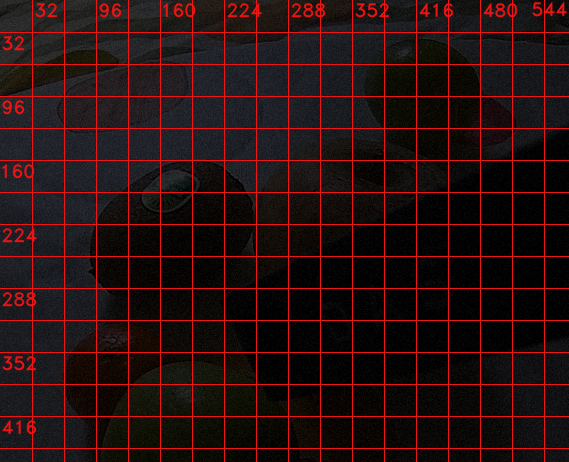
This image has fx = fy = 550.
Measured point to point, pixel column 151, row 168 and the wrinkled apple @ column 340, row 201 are 5.4 inches apart.
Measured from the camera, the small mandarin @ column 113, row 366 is 6.1 inches away.
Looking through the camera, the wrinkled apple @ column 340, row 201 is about 6.1 inches away.
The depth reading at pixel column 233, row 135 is 10.9 inches.
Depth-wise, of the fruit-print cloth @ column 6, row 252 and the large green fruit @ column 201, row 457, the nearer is the large green fruit.
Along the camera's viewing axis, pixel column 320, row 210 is 6.1 inches out.
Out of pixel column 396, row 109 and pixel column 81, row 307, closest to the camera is pixel column 81, row 307.
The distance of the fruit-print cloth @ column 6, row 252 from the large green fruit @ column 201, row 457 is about 6.6 inches.
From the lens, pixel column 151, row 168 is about 10.3 inches away.
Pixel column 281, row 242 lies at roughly 6.3 inches from the camera.
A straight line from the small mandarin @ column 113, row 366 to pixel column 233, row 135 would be 6.1 inches long.
